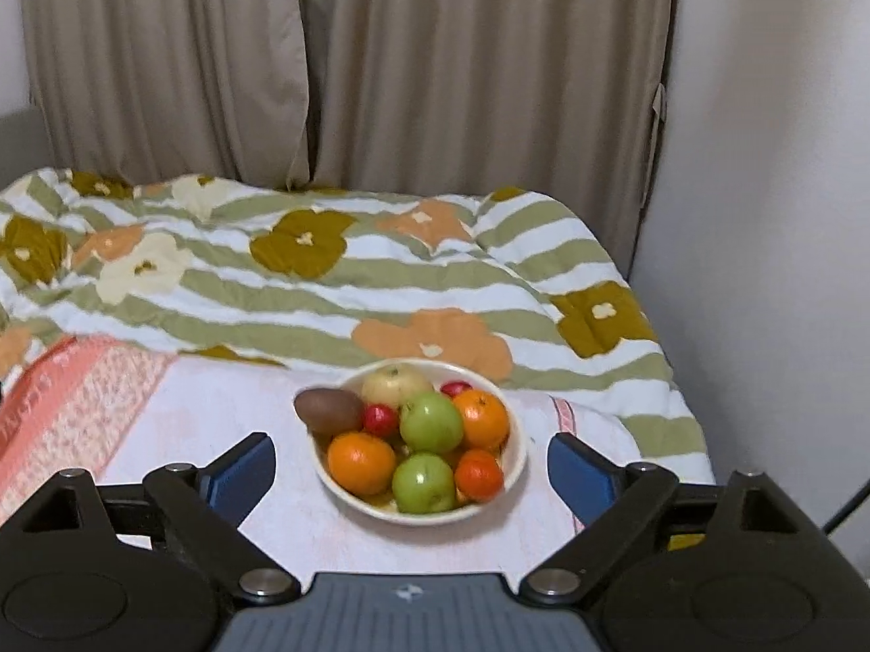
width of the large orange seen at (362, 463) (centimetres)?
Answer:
The large orange seen at (362, 463) is approximately 6 cm in width.
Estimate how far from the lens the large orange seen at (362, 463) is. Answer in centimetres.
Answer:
Judging by eye, the large orange seen at (362, 463) is 39 cm from the camera.
